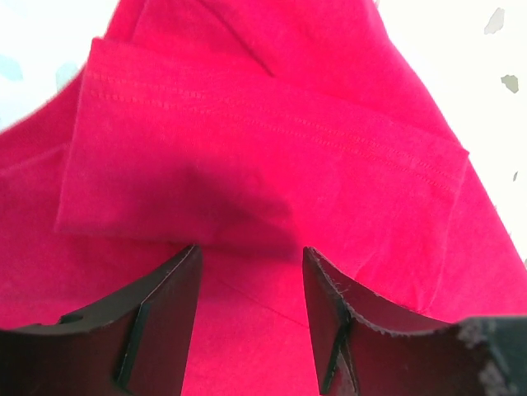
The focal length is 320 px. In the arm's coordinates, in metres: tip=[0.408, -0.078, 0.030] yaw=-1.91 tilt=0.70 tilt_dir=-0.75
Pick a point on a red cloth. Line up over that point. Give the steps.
Red cloth: pixel (255, 131)
Going straight down, the gripper lands at: (248, 250)
Gap right in the image ≈ 0.003 m
Gap up in the image ≈ 0.055 m
Image right, in the arm's axes = (cos(yaw), sin(yaw)) = (cos(-1.91), sin(-1.91)) = (-0.333, -0.943)
Image up, in the arm's axes = (-sin(yaw), cos(yaw)) = (0.943, -0.333)
Move = gap right × image right + gap up × image up = 0.003 × (-0.333, -0.943) + 0.055 × (0.943, -0.333) = (0.051, -0.021) m
Goal = tip + move = (0.408, -0.078) + (0.051, -0.021) = (0.459, -0.099) m
Distance to move = √(0.051² + (-0.021)²) = 0.055 m
Lined up already (within 0.02 m)? 0.055 ≥ 0.02, so no
